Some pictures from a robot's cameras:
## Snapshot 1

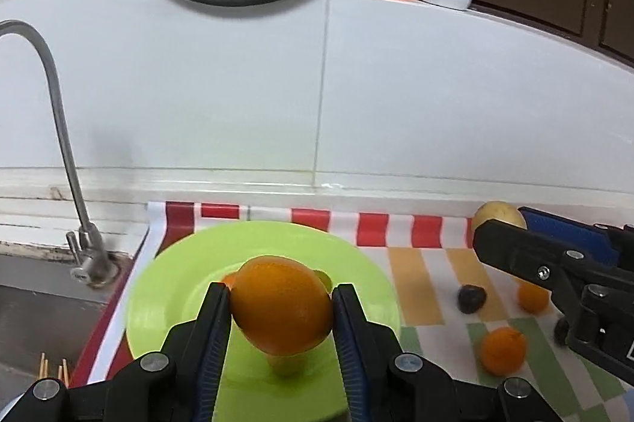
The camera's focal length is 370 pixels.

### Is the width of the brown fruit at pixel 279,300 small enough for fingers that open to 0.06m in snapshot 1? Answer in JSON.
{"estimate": true}

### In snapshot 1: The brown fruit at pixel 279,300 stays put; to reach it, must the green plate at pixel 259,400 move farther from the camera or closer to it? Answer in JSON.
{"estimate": "closer"}

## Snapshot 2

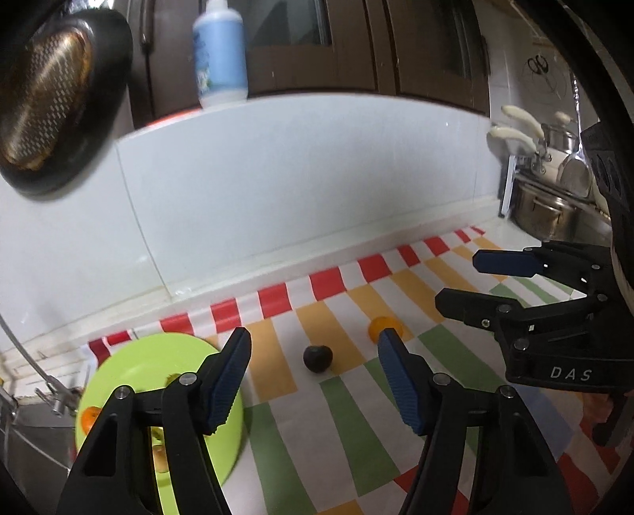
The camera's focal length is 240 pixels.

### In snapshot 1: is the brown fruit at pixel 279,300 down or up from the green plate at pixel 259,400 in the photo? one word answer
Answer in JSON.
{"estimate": "up"}

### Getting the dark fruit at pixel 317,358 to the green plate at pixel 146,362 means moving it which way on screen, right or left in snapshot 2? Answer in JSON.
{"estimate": "left"}

